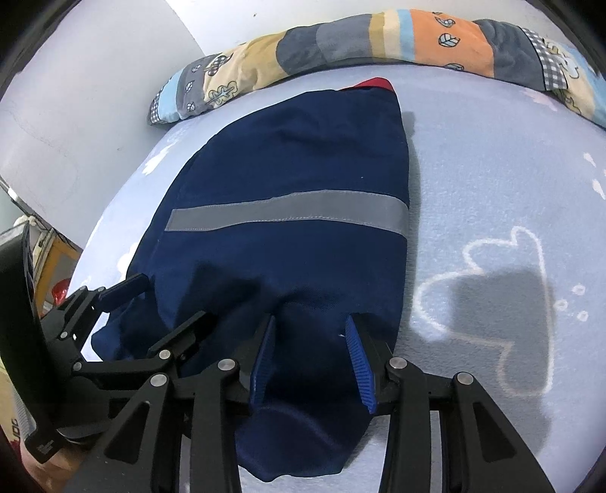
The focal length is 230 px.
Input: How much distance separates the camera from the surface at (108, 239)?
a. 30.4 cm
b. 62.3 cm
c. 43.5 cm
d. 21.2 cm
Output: c
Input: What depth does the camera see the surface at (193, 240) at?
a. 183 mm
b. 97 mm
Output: a
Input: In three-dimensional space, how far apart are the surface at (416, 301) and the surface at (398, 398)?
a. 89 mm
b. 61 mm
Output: a
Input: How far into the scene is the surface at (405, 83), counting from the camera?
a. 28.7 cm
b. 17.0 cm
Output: a
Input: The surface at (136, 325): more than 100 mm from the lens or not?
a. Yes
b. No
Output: a
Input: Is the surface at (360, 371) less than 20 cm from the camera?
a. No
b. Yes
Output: b
